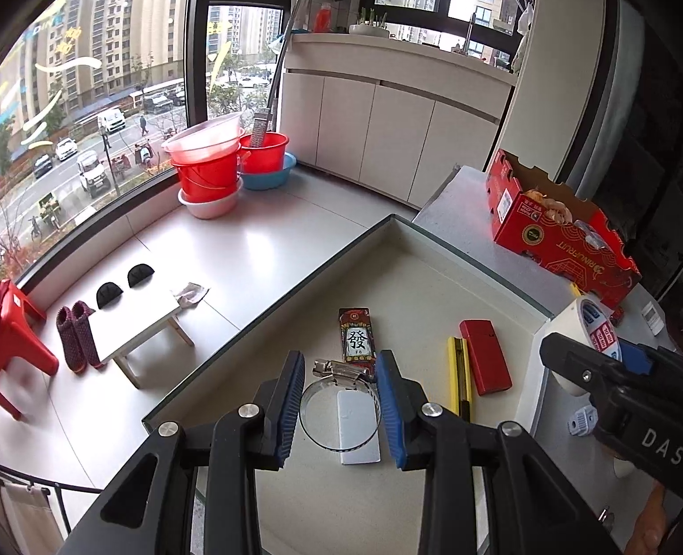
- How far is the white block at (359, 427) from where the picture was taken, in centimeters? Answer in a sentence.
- The white block at (359, 427) lies at roughly 14.9 cm from the camera.
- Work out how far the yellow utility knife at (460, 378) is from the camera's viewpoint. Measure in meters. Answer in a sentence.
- The estimated depth of the yellow utility knife at (460, 378) from the camera is 0.184 m.
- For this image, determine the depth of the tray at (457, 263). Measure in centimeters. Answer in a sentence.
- The distance from the camera to the tray at (457, 263) is 26.1 cm.
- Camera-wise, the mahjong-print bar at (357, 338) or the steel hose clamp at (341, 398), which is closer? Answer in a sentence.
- When the mahjong-print bar at (357, 338) and the steel hose clamp at (341, 398) are compared by distance to the camera, the closer is the steel hose clamp.
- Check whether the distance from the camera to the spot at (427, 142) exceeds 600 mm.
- Yes
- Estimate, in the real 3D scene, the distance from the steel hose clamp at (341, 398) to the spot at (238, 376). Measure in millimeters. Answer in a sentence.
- Measured point to point, the steel hose clamp at (341, 398) and the spot at (238, 376) are 73 mm apart.
